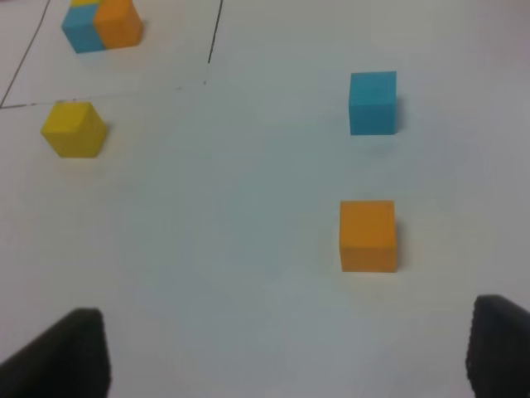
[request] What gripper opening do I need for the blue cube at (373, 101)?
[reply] ~4.0 cm
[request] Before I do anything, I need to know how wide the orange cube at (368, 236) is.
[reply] ~3.9 cm
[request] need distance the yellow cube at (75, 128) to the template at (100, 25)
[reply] ~17.5 cm
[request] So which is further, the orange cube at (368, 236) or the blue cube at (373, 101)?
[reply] the blue cube
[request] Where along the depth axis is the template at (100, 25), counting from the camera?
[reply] ~59.5 cm
